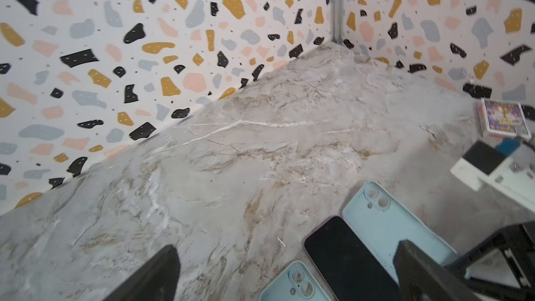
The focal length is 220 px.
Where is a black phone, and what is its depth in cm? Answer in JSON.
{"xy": [347, 261], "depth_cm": 30.6}
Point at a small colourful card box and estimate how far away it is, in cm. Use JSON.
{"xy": [502, 118], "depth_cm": 40.5}
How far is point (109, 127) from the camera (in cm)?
52.0
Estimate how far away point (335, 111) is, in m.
0.510
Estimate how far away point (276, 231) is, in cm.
34.9
